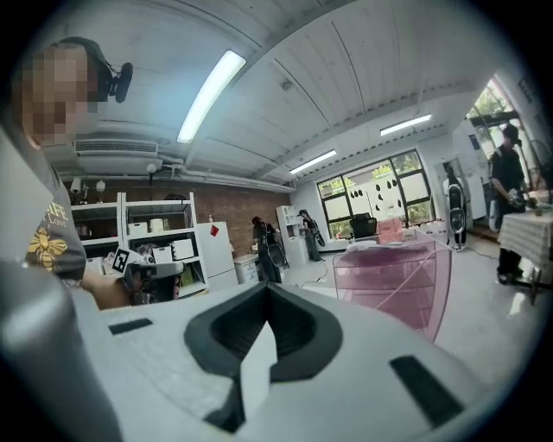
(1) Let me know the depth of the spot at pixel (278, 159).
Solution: 3.02 m
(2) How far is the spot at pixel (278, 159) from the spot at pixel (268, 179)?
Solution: 1.28 m
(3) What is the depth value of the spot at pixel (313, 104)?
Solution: 1.53 m
